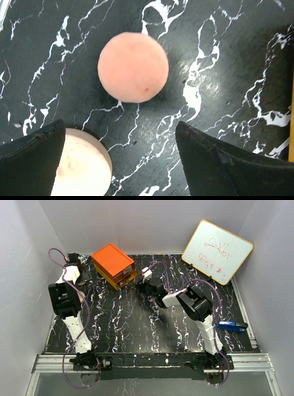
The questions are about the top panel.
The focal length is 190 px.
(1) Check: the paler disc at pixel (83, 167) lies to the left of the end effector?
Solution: Yes.
